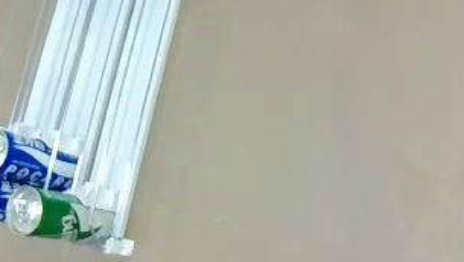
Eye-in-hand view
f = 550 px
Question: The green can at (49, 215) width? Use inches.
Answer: 1.9

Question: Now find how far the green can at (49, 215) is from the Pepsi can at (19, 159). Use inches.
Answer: 3.5

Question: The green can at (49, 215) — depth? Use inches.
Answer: 21.9

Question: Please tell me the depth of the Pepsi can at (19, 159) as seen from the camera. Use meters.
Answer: 0.608

